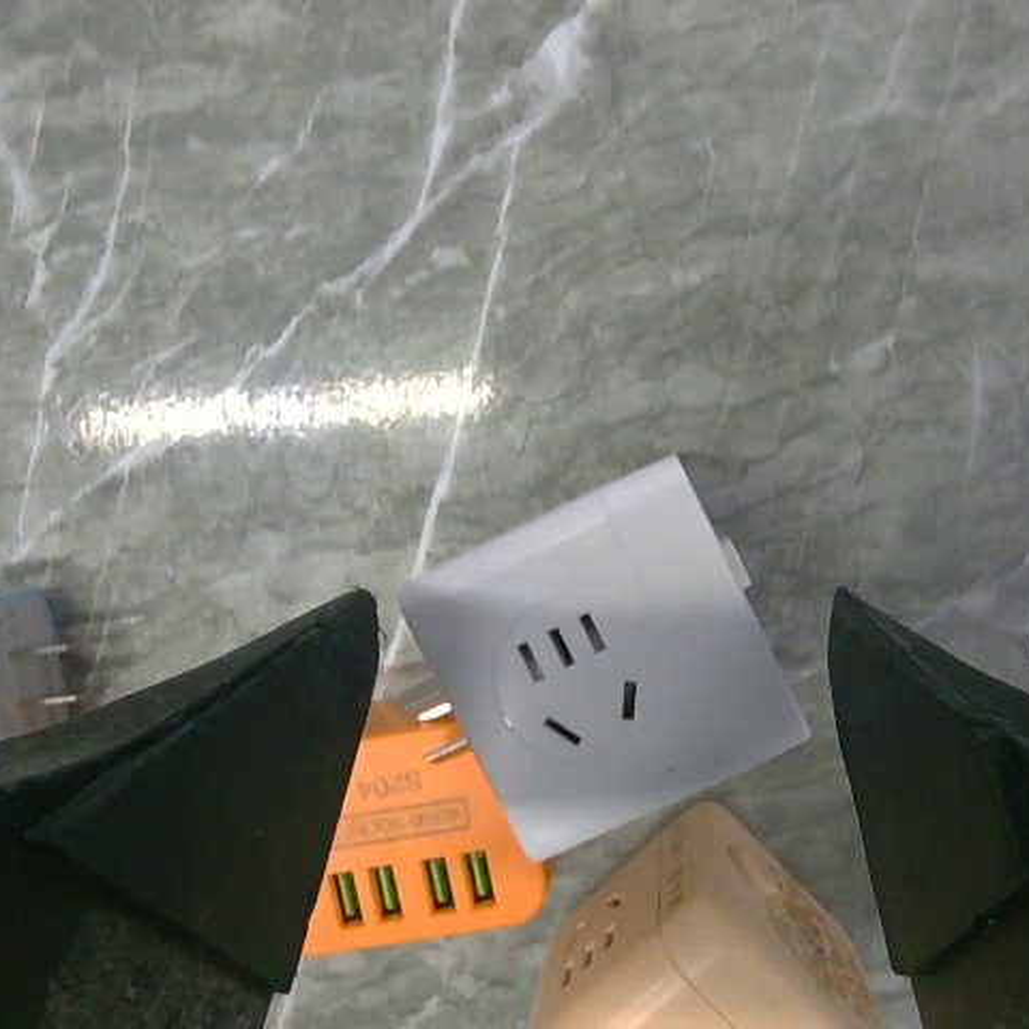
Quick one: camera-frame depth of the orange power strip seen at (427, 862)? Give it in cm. about 19.0 cm
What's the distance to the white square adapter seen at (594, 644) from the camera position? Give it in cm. about 15.3 cm
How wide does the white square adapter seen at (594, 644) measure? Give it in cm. about 5.6 cm
